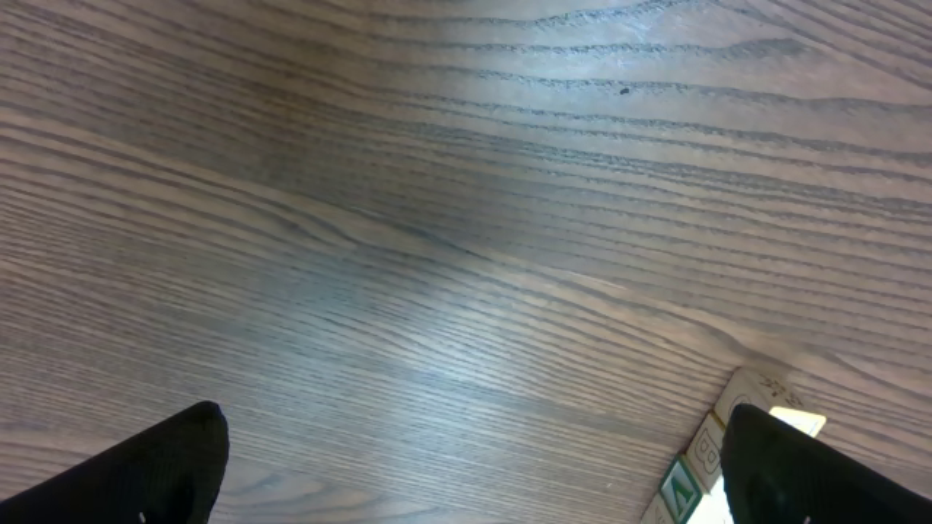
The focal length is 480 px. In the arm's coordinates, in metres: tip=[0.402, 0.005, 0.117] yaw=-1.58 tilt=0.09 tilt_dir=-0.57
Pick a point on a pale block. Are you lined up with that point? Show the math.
Pale block: pixel (685, 495)
Where the gripper would land: (453, 236)
Gap right in the picture ≈ 0.123 m
Gap up in the picture ≈ -0.141 m
Picture right, in the arm's axes = (cos(yaw), sin(yaw)) = (cos(-1.58), sin(-1.58)) = (-0.009, -1.000)
Picture up, in the arm's axes = (-sin(yaw), cos(yaw)) = (1.000, -0.009)
Move = gap right × picture right + gap up × picture up = 0.123 × (-0.009, -1.000) + (-0.141) × (1.000, -0.009) = (-0.142, -0.122) m
New position = tip + move = (0.402, 0.005) + (-0.142, -0.122) = (0.260, -0.117) m
Length of the move = √((-0.142)² + (-0.122)²) = 0.187 m
Lined up (within 0.02 m)? 0.187 ≥ 0.02, so no
